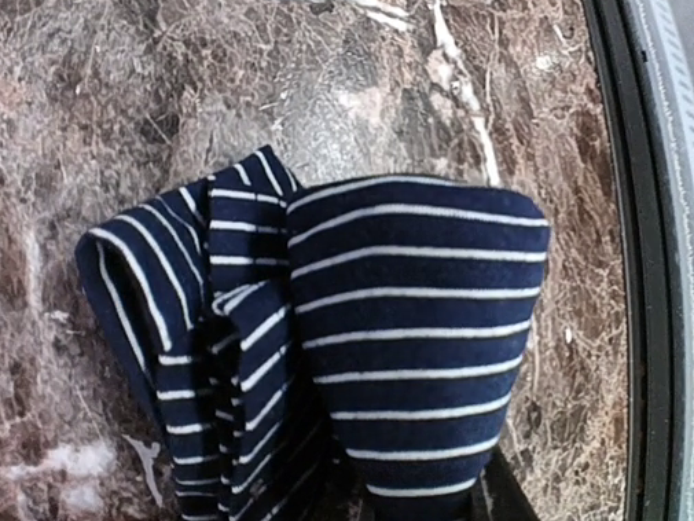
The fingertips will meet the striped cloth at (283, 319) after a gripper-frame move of 2.4 cm to the left, 3.6 cm up and 0.0 cm back.
